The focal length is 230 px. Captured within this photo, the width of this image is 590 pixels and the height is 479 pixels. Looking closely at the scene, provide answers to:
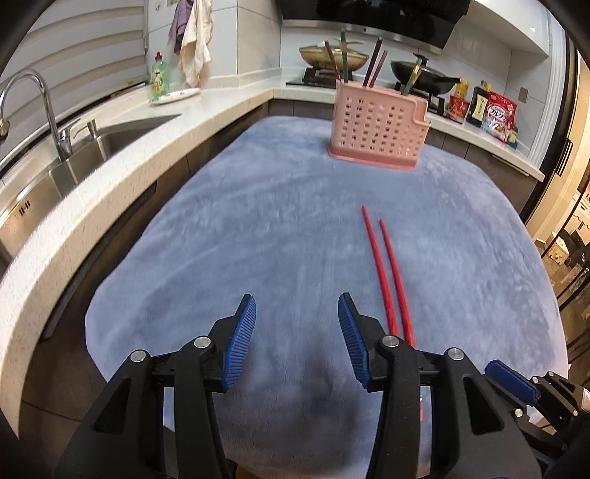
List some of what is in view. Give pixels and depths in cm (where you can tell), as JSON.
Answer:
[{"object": "white counter", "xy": [121, 155], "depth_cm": 28.6}, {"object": "pink perforated utensil holder", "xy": [377, 126], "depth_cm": 34.8}, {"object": "cereal bag", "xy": [497, 114]}, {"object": "steel sink", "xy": [44, 195]}, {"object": "blue-grey cloth", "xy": [276, 228], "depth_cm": 26.1}]

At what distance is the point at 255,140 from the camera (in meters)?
0.440

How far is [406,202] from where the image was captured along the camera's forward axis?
0.322 metres

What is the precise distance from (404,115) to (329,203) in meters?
0.224

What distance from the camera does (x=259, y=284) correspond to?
0.210 metres

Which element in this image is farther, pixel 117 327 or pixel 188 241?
pixel 188 241

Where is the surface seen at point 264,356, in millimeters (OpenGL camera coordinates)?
(-25, -94, -164)

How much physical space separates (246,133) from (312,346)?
459mm

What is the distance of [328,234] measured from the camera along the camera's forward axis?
262mm

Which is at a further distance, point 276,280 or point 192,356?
point 276,280

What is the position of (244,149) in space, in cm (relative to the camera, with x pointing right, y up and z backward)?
(-9.9, 17.4, -40.8)

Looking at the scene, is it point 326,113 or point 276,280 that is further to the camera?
point 326,113

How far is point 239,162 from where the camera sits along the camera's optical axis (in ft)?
1.207

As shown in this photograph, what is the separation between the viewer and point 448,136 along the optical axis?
66.0 centimetres

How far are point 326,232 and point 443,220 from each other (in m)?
0.199

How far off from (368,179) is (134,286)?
1.203 ft

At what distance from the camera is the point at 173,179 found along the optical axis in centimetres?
35.4

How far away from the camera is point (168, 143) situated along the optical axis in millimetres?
306
